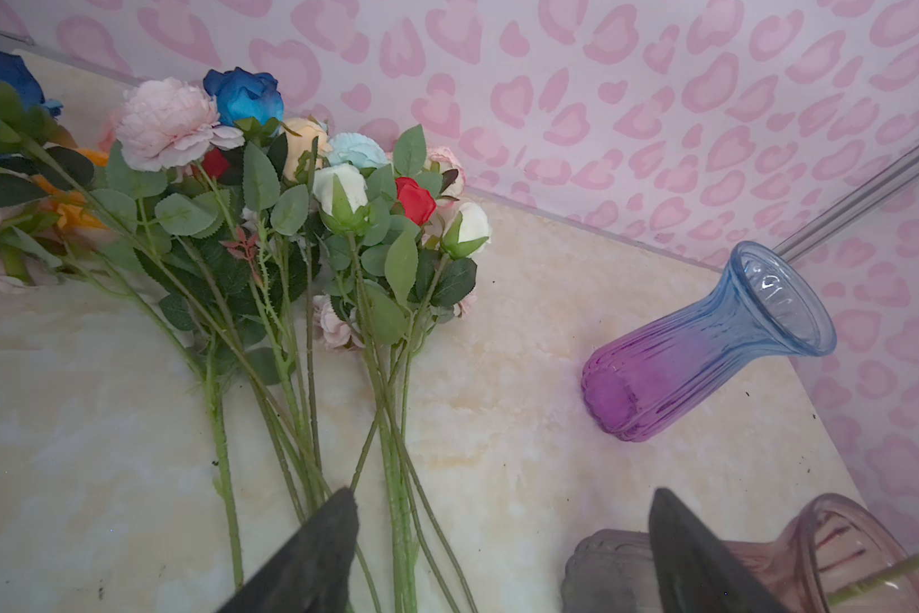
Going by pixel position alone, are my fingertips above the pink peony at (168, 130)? No.
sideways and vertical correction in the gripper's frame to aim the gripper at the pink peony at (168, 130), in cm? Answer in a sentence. In the gripper's frame, pointing the fingers straight at the pink peony at (168, 130) calls for a shift of 23.1 cm left and 6.5 cm up.
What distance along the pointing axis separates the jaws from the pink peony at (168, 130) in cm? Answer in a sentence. The approach depth from the fingertips to the pink peony at (168, 130) is about 22.9 cm.
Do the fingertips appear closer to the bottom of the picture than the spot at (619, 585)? No.
